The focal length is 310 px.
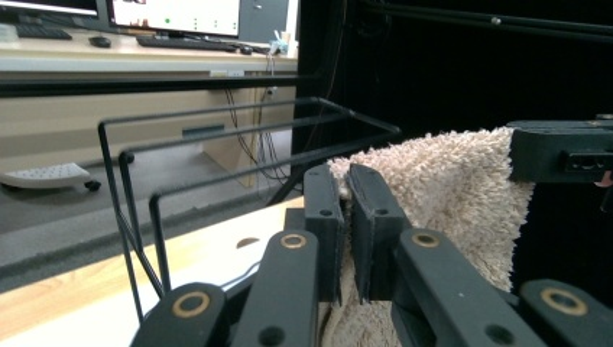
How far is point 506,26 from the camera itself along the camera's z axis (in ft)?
3.083

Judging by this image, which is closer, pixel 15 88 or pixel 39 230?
pixel 15 88

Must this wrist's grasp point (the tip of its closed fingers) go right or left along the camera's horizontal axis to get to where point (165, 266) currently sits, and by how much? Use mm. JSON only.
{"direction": "left", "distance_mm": 80}

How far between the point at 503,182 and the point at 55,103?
1.391m

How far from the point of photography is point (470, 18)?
1012 millimetres

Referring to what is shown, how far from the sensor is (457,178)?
15.0 cm

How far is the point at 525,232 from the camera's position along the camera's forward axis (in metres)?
1.108

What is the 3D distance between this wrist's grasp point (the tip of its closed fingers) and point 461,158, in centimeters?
7.3

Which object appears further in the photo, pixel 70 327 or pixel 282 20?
pixel 282 20

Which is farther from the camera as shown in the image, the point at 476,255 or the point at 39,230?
the point at 39,230

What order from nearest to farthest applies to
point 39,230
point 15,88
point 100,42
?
point 15,88
point 100,42
point 39,230

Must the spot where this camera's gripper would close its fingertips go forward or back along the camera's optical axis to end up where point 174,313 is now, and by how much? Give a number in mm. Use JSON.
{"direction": "back", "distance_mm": 62}

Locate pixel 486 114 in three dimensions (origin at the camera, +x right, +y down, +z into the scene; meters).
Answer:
(0.640, -0.210, 1.113)

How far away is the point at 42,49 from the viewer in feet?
3.315

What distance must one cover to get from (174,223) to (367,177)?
4.993 ft

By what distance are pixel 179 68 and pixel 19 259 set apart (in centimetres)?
93.9

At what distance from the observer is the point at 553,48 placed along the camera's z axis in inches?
36.25

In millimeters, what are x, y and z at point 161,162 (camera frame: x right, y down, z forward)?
(-912, -70, 1957)

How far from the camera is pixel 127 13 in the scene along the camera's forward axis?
4.584 ft

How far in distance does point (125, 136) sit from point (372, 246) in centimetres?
145.4

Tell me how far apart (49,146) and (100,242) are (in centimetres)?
42.1

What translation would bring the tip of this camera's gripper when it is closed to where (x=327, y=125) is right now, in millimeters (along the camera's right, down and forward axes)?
(88, -240, 1387)

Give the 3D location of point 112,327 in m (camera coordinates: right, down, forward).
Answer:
(-0.220, 0.174, 0.351)

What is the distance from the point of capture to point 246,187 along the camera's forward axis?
1.836 m

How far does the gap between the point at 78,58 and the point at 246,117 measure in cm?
74.7

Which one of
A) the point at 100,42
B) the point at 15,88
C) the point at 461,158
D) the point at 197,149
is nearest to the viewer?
the point at 461,158

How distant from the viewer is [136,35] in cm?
150.4
